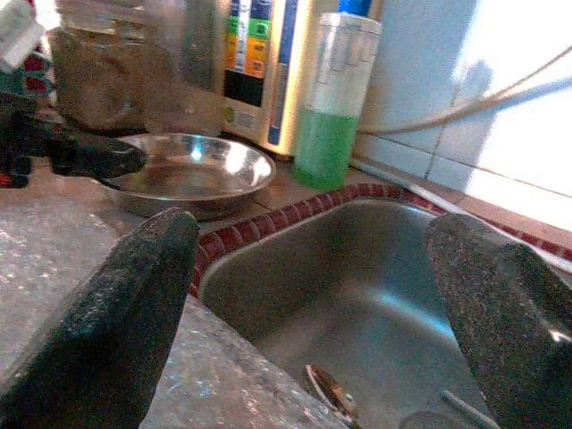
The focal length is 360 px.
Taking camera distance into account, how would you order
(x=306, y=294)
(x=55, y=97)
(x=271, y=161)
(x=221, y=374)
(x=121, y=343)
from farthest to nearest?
(x=55, y=97), (x=306, y=294), (x=271, y=161), (x=221, y=374), (x=121, y=343)

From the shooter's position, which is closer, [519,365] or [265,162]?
[519,365]

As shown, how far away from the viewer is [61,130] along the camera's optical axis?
23.2 centimetres

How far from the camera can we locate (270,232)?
31.2cm

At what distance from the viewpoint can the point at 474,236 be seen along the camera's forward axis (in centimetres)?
8.2

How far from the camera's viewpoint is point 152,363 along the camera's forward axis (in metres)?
0.070

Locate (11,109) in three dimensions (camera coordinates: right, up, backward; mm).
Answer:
(-166, 61, -215)

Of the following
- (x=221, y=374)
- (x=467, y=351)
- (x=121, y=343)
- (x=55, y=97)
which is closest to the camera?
(x=121, y=343)

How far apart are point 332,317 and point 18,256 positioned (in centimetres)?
31.9

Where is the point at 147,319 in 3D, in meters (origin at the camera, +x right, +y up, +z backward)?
(-0.026, -0.020, -0.067)

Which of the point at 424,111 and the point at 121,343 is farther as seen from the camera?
the point at 424,111

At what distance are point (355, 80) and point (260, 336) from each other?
10.45 inches

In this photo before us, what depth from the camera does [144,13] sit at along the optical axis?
41.0 cm

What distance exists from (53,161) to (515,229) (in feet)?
1.405

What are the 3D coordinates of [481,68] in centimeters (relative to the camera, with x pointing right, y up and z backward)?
(23.6, 17.0, -42.5)

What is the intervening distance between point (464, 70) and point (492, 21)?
5.7cm

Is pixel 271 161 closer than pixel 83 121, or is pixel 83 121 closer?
pixel 271 161

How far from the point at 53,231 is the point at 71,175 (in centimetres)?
4.8

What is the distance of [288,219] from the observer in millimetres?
333

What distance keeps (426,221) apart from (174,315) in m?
0.379

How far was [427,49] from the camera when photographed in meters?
0.458

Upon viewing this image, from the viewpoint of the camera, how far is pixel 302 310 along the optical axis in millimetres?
394

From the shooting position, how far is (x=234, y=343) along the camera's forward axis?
0.153m
